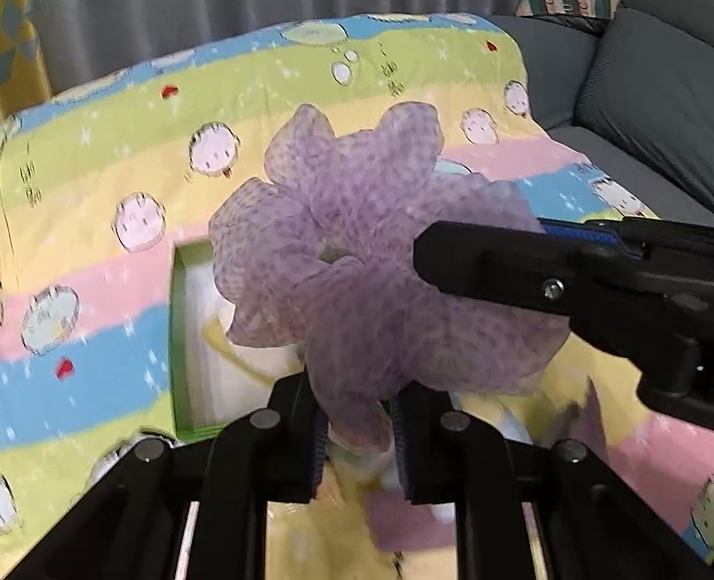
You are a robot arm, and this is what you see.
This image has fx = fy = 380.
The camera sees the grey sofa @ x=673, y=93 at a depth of 51.6 centimeters.
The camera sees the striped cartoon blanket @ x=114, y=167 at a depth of 41.0 centimeters.
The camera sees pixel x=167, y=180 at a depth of 44.8 centimeters.
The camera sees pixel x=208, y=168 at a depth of 46.6 centimeters.
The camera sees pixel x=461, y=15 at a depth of 62.5 centimeters.
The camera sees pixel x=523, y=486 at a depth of 6.7 centimeters.
